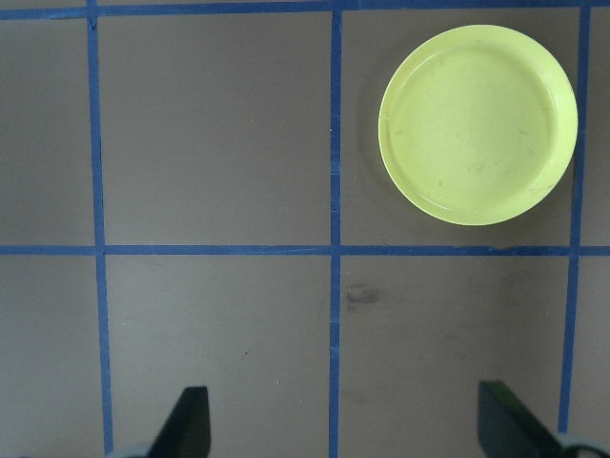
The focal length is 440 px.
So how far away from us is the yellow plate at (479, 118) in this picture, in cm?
It's 42.8 cm away.
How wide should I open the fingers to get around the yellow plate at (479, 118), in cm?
Approximately 18.5 cm.
